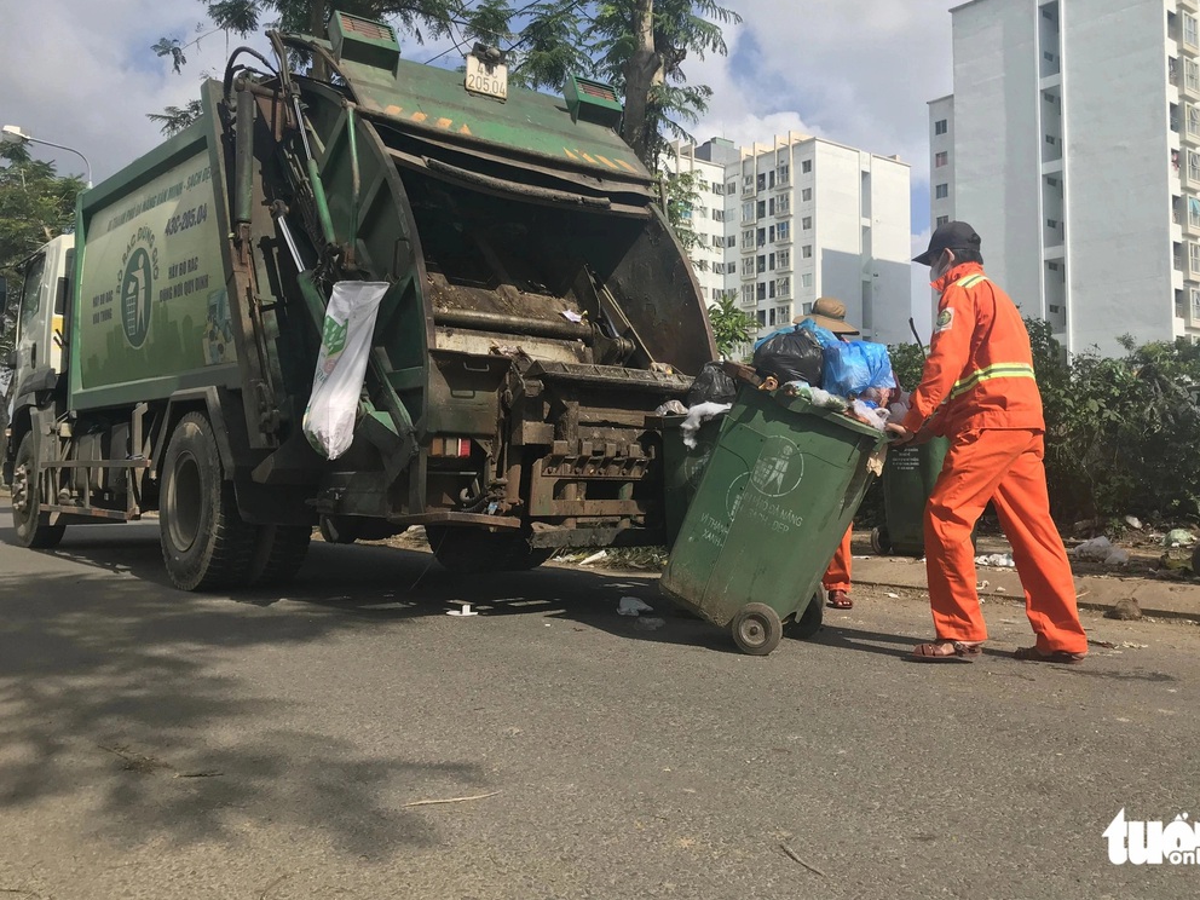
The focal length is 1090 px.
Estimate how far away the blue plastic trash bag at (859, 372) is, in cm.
505.1
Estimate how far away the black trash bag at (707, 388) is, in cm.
505.9
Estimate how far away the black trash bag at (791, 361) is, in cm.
486.3
